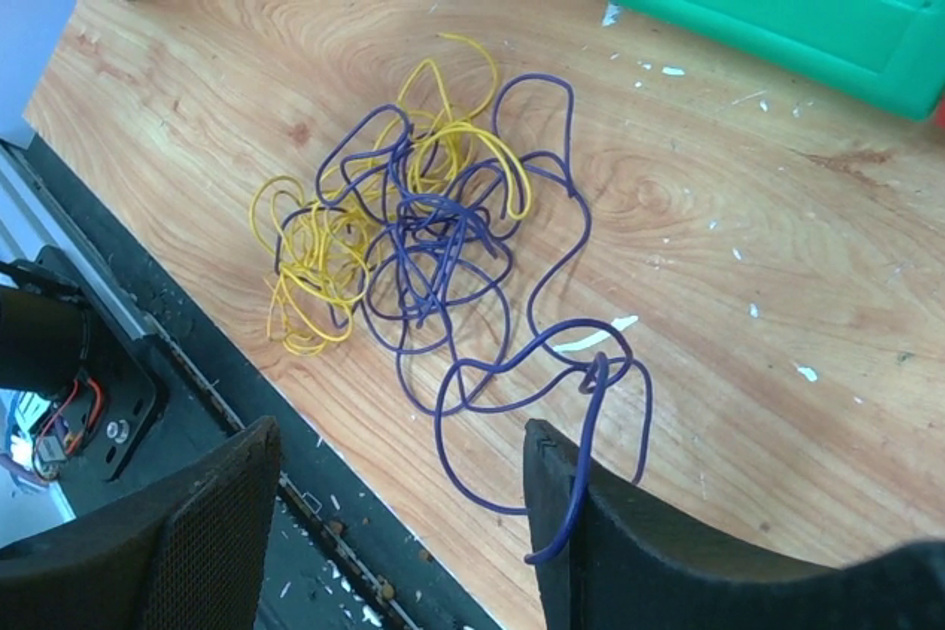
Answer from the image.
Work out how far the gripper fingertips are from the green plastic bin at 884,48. 6.6 in.
